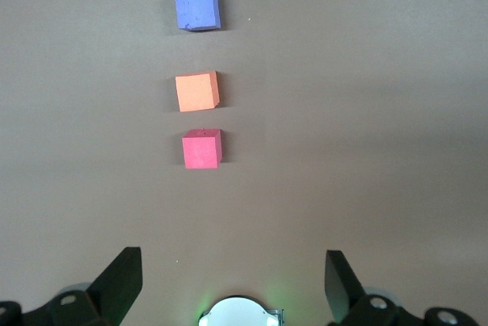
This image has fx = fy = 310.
> How do I get my jaws over to the pinkish-red cube? Need all three directions. Measure in cm. Roughly is fine. Format: JSON Count left and up and forward as positive.
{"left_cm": 8, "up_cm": 4, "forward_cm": 40}
> The purple-blue block at [196, 2]: nearer than 32 cm to the end effector's fingertips? Format: JSON
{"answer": false}
> Is the orange block at [196, 89] higher or lower than the gripper's aim point in the wrist camera, and by what distance? Measure in cm. Roughly is fine. Format: JSON Positive means up.
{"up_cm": 13}
> In gripper-forward terms, how far away is the orange block at [196, 89] from the tips? Measure in cm. Roughly is fine. Format: JSON
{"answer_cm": 37}
> Left or right: which way must the jaws travel to line up with the orange block at [196, 89]? Format: JSON
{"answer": "left"}
